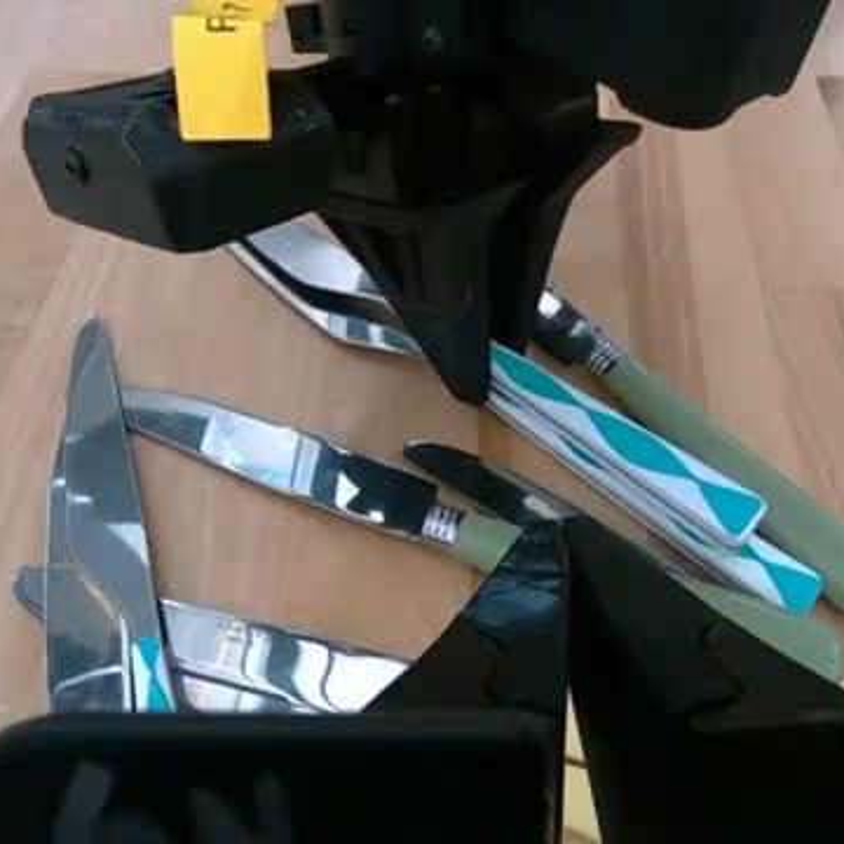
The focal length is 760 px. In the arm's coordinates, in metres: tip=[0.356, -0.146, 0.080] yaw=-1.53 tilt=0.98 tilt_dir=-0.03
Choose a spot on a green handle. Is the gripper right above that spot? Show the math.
Green handle: at (802, 528)
Going straight down, the gripper lands at: (490, 722)
Gap right in the picture ~ 0.082 m
Gap up in the picture ~ 0.049 m
Picture right, in the arm's axes = (cos(yaw), sin(yaw)) = (cos(-1.53), sin(-1.53)) = (0.041, -0.999)
Picture up, in the arm's axes = (-sin(yaw), cos(yaw)) = (0.999, 0.041)
Move = gap right * picture right + gap up * picture up = 0.082 * (0.041, -0.999) + 0.049 * (0.999, 0.041) = (0.052, -0.080) m
Goal = tip + move = (0.356, -0.146) + (0.052, -0.080) = (0.408, -0.226) m
Distance to move = sqrt(0.052**2 + (-0.080)**2) = 0.095 m
Lined up (within 0.02 m)? 0.095 >= 0.02, so no
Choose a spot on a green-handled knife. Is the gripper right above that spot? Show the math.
Green-handled knife: at (282, 458)
Going straight down, the gripper lands at: (490, 722)
Gap right in the picture ~ -0.058 m
Gap up in the picture ~ 0.069 m
Picture right, in the arm's axes = (cos(yaw), sin(yaw)) = (cos(-1.53), sin(-1.53)) = (0.041, -0.999)
Picture up, in the arm's axes = (-sin(yaw), cos(yaw)) = (0.999, 0.041)
Move = gap right * picture right + gap up * picture up = -0.058 * (0.041, -0.999) + 0.069 * (0.999, 0.041) = (0.067, 0.061) m
Goal = tip + move = (0.356, -0.146) + (0.067, 0.061) = (0.423, -0.085) m
Distance to move = sqrt(0.067**2 + 0.061**2) = 0.091 m
Lined up (within 0.02 m)? 0.091 >= 0.02, so no
